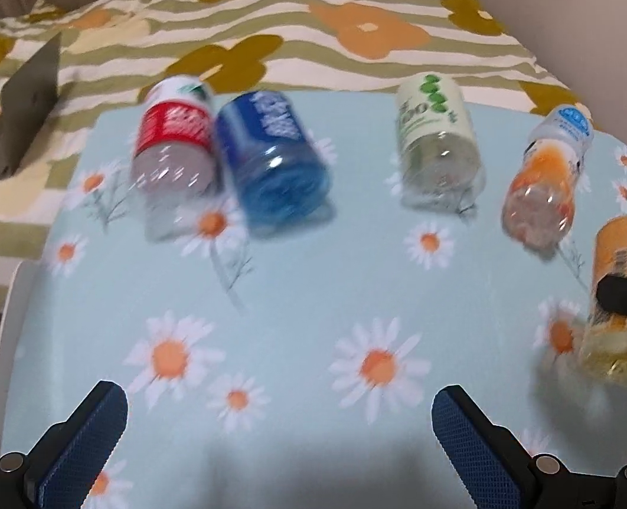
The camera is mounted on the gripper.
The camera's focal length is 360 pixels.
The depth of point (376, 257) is 10.1 inches.
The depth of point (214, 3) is 33.4 inches.
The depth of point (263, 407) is 8.0 inches.
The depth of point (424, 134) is 9.6 inches.
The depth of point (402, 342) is 9.0 inches.
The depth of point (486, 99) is 20.3 inches.
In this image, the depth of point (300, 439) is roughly 7.7 inches.
